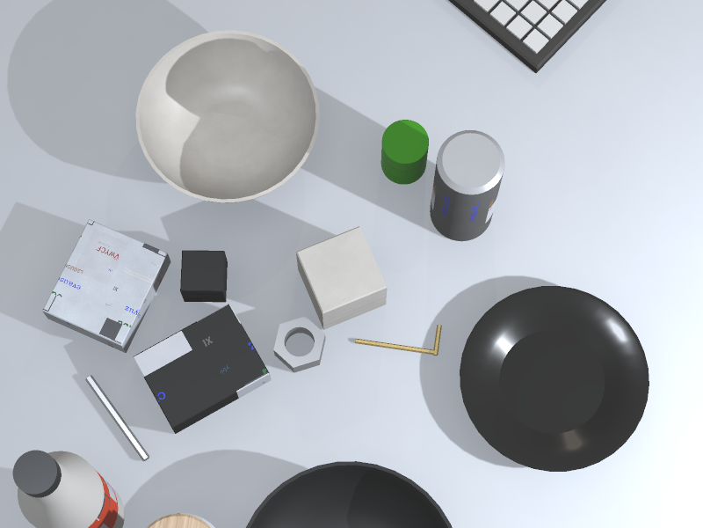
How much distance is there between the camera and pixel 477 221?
1362mm

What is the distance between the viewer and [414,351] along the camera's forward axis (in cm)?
138.6

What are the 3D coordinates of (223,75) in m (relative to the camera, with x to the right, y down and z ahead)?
(-0.111, -0.163, 1.444)

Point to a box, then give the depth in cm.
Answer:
(202,368), 135.7 cm

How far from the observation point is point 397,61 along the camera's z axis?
1460mm

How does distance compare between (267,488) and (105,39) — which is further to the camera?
(105,39)

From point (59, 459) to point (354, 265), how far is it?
29.7 cm

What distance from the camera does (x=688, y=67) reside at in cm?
145.8

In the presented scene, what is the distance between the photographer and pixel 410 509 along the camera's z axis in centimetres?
133.0

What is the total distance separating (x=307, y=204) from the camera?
1.424 meters

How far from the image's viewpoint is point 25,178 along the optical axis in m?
1.431

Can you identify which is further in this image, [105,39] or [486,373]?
[105,39]

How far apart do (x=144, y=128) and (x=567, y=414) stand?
0.425 meters

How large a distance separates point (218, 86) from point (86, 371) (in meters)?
0.272

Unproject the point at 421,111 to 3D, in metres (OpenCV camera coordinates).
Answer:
(0.061, -0.132, 1.447)

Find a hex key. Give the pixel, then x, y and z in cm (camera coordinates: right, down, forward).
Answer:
(406, 348), at (4.6, 7.0, 138.6)

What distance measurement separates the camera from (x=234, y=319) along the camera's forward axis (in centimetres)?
136.9

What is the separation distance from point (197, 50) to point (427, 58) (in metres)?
0.202
